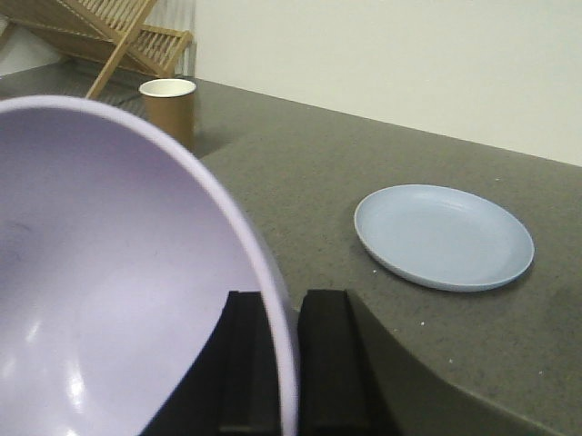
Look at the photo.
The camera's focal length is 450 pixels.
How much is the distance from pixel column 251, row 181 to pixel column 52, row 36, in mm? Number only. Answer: 762
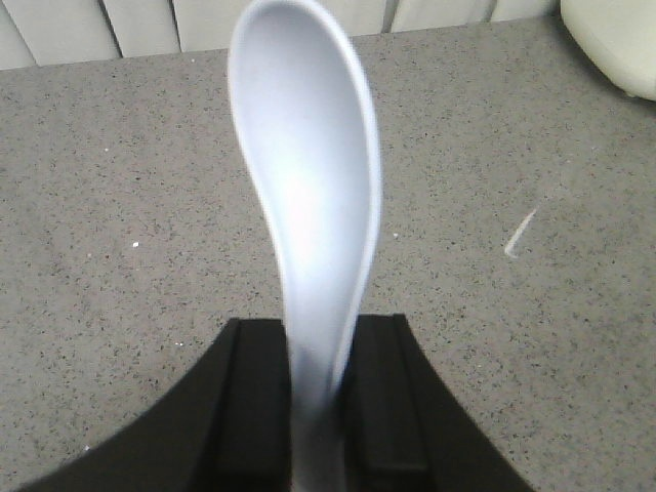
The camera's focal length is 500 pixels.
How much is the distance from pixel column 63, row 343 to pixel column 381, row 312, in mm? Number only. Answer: 236
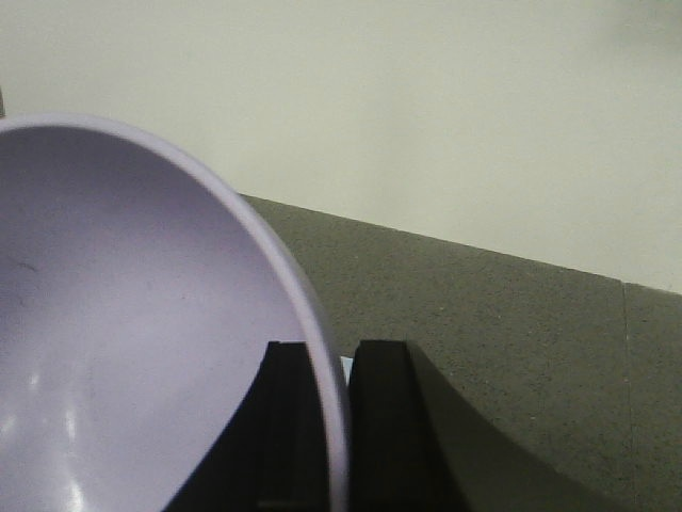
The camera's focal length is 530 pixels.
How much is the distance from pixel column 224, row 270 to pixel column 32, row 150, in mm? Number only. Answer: 50
